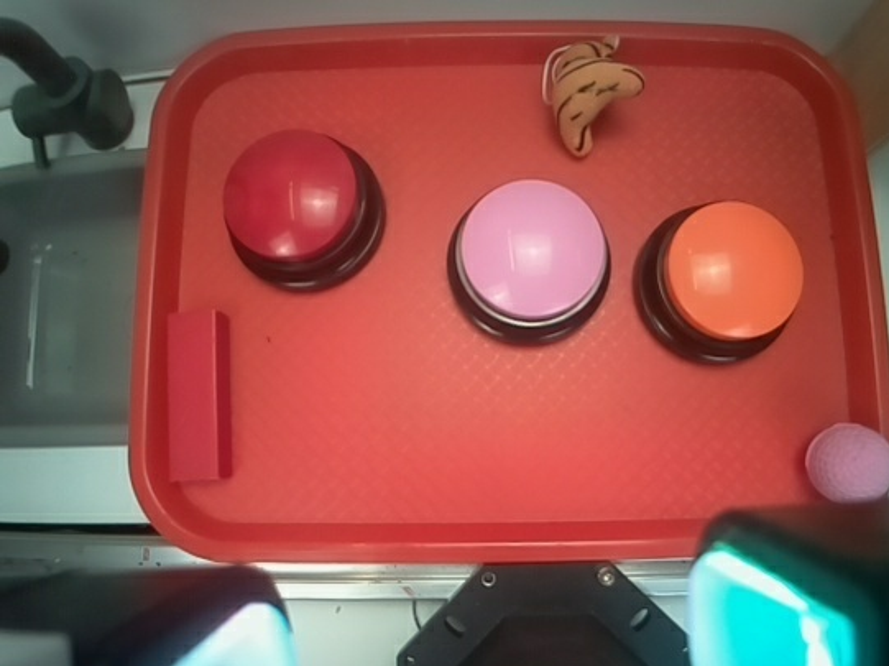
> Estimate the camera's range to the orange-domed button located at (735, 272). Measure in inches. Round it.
10 inches.
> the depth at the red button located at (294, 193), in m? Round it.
0.26 meters.
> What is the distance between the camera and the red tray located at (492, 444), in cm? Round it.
29 centimeters.
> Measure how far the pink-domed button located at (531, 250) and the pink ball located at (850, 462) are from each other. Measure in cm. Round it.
19 centimeters.
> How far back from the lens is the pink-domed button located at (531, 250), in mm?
264 millimeters.
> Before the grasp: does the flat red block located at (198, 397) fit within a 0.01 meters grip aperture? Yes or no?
No.
